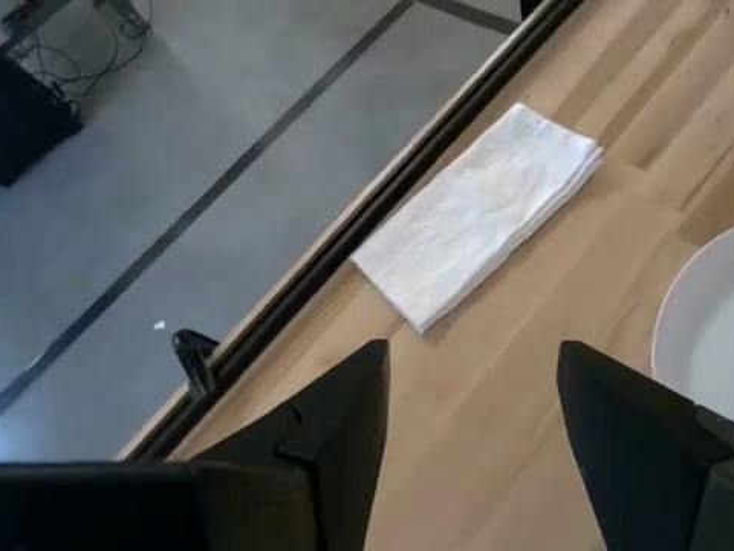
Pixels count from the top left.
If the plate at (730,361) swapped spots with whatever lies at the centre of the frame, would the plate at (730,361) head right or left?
Left.
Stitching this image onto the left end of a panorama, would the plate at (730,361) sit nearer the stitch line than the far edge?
Yes.
